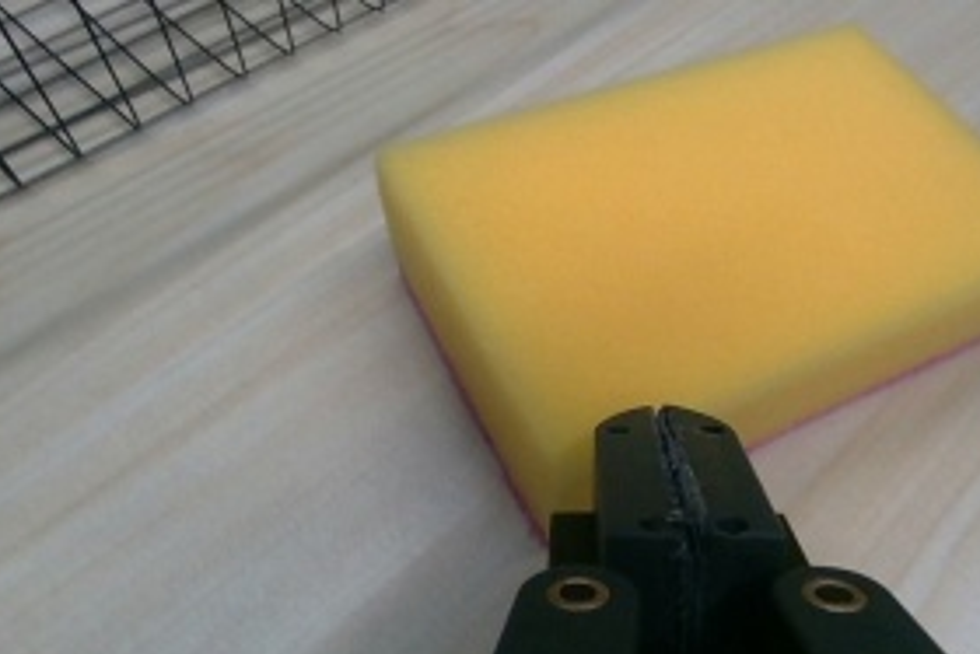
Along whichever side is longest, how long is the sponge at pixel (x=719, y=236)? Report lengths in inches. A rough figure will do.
5 inches
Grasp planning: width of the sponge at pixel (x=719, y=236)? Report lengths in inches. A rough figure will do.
3 inches
